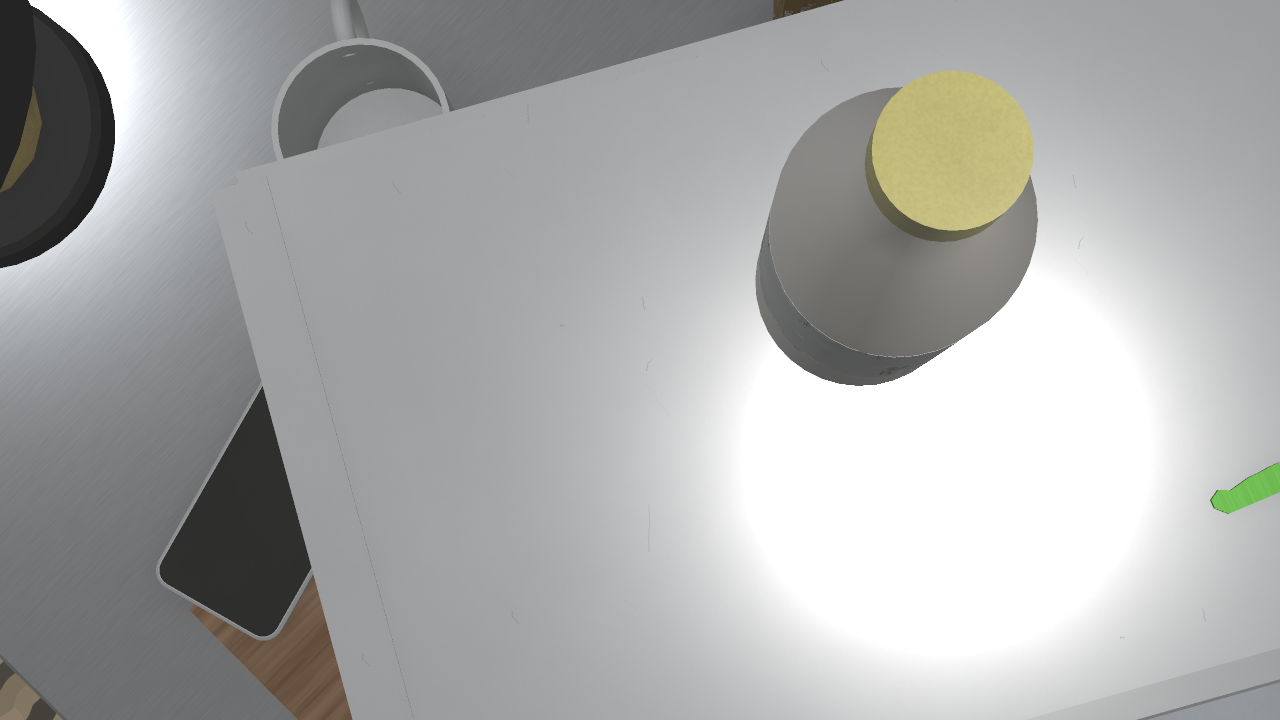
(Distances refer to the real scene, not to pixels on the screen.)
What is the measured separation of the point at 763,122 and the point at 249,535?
53.6cm

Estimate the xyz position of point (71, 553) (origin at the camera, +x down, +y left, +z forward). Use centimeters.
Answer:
(9.6, 28.3, 112.3)

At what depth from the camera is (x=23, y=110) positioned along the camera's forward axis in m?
1.020

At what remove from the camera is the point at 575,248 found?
0.652 m

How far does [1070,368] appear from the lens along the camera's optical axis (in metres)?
0.647

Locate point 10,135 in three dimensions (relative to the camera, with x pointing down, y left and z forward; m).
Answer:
(-0.100, 0.281, 1.010)

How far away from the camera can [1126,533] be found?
643 millimetres

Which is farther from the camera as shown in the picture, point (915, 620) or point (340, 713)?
point (340, 713)

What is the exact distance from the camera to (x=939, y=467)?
64.6 cm

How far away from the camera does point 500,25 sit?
1.137m

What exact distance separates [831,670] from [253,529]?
531mm

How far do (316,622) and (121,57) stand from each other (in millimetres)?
301

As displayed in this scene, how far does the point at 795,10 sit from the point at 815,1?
19mm

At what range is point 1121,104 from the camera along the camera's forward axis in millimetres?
652

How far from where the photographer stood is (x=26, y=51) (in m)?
1.006

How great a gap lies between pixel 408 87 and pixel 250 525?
23.0cm

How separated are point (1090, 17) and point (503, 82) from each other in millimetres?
522

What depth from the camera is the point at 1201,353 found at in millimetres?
646

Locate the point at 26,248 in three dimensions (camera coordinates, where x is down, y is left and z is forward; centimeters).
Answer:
(-5.5, 30.0, 110.5)
